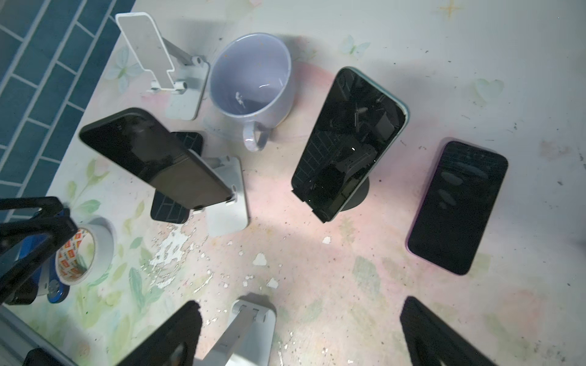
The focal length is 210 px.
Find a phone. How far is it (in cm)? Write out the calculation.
Position in the image: (468, 176)
Endpoints: (435, 264), (479, 148)
Size in pixels = sqrt((479 - 435)**2 + (264 - 148)**2) = 124 px
True size ~ 14.6 cm
Depth = focal length * true size / size in pixels = 210 * 14.6 / 124 = 24.7 cm
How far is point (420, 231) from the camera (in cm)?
25.6
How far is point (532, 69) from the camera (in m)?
0.27
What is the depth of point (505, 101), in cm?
27.0
